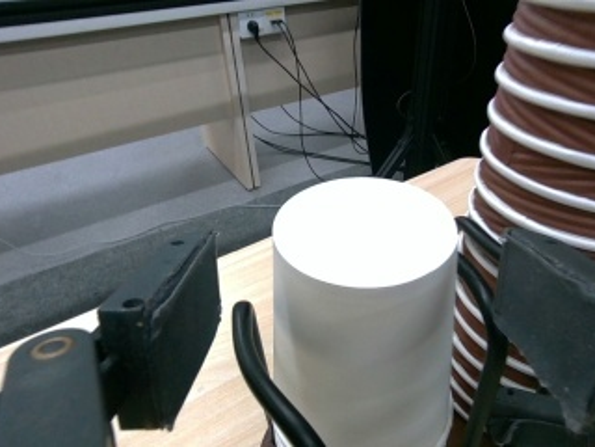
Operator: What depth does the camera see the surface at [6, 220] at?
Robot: I'd estimate 64.2 in.
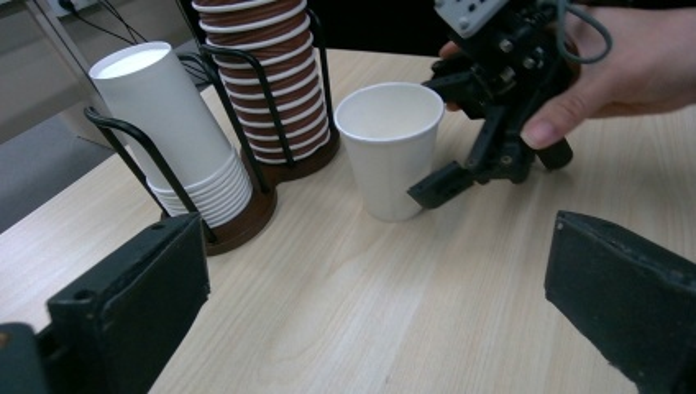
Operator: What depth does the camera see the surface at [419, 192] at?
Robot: I'd estimate 9.3 in.
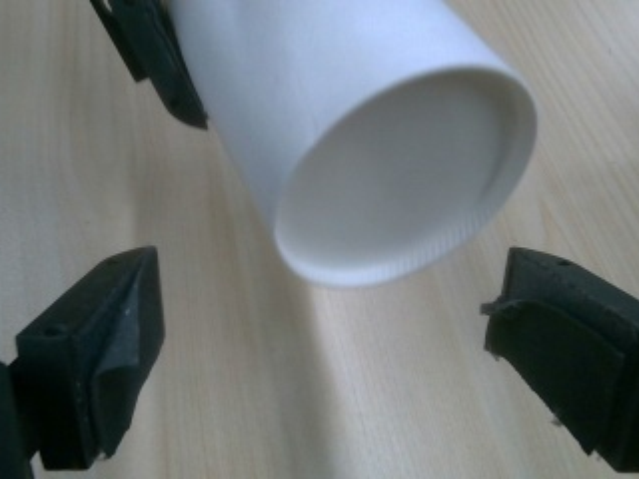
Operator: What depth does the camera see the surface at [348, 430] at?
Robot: I'd estimate 6.2 in.
